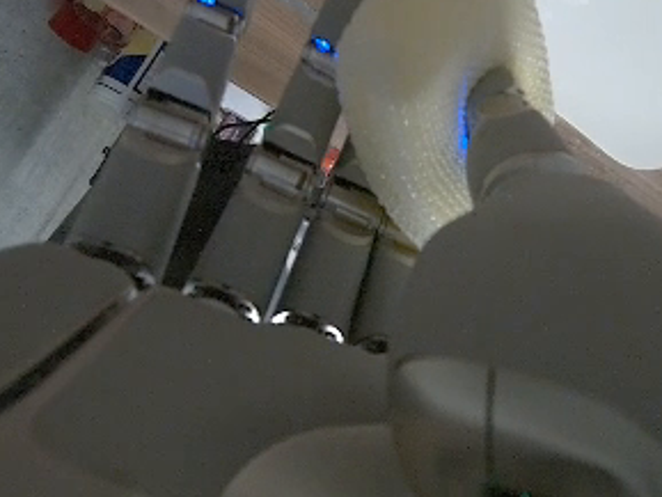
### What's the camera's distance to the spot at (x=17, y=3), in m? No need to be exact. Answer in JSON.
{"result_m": 0.84}

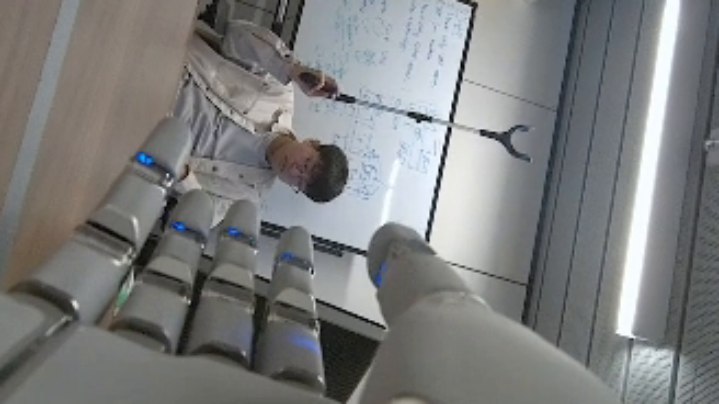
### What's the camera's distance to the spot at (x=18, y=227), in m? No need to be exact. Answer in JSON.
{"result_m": 0.22}

